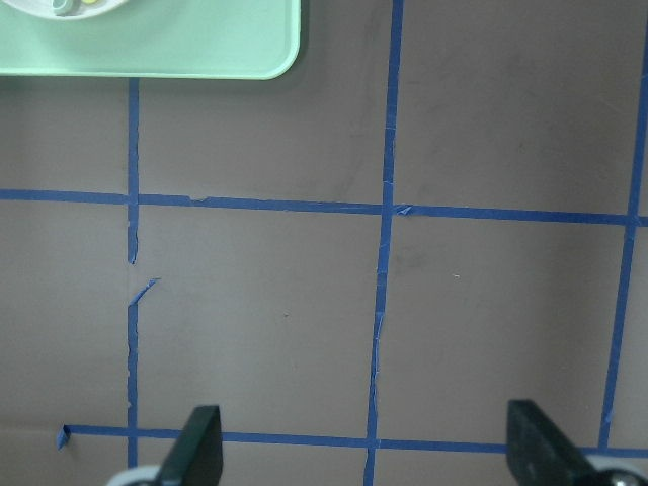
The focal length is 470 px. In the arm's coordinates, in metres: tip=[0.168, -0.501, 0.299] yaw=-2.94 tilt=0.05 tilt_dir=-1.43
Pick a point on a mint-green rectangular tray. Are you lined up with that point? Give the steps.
Mint-green rectangular tray: at (226, 39)
Where the gripper would land: (340, 288)
Gap right in the image ≈ -0.101 m
Gap up in the image ≈ 0.234 m
Image right, in the arm's axes = (cos(yaw), sin(yaw)) = (cos(-2.94), sin(-2.94)) = (-0.980, -0.200)
Image up, in the arm's axes = (-sin(yaw), cos(yaw)) = (0.200, -0.980)
Move = gap right × image right + gap up × image up = -0.101 × (-0.980, -0.200) + 0.234 × (0.200, -0.980) = (0.146, -0.209) m
Goal = tip + move = (0.168, -0.501) + (0.146, -0.209) = (0.314, -0.710) m
Length of the move = √(0.146² + (-0.209)²) = 0.255 m
Lined up (within 0.02 m)? 0.255 ≥ 0.02, so no
